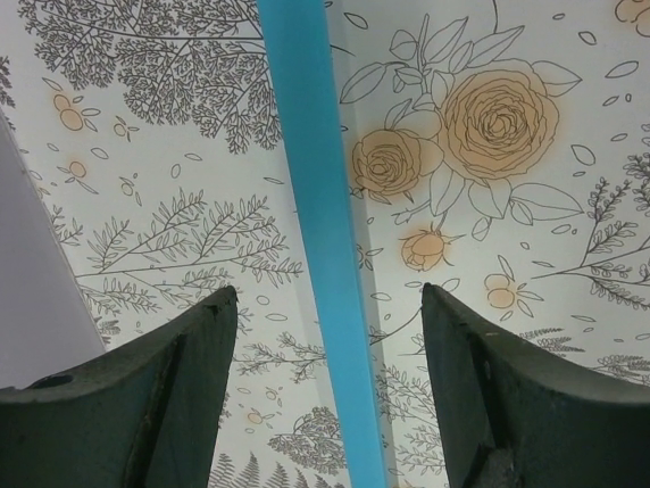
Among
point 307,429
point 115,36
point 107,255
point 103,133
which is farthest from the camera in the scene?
point 307,429

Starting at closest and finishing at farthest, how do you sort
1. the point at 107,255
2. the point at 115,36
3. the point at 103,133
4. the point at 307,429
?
1. the point at 115,36
2. the point at 103,133
3. the point at 107,255
4. the point at 307,429

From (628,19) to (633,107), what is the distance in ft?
0.09

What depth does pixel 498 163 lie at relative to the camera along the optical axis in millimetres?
157

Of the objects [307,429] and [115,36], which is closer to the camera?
[115,36]

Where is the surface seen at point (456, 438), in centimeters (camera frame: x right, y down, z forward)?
(3.2, 4.8, 10.8)

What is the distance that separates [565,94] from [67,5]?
186 millimetres

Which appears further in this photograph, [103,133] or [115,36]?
[103,133]

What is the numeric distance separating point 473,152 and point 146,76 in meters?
0.13

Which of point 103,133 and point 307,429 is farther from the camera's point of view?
point 307,429

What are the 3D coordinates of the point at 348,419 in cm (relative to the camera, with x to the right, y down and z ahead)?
(1.2, 9.0, 22.9)

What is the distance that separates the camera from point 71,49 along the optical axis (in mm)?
182

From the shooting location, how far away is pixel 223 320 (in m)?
0.13

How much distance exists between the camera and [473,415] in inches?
3.72

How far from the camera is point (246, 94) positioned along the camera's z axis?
17.1cm

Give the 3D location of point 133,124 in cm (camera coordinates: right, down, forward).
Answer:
(-8.2, -5.1, 19.1)

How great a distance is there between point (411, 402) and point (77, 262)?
0.19 meters

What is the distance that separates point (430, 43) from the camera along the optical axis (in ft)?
0.48

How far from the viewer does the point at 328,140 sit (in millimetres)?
161

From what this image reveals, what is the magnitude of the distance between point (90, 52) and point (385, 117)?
0.404 feet

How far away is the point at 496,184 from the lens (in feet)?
0.53

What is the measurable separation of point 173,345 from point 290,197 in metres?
0.10

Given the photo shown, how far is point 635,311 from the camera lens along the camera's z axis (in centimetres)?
17.0
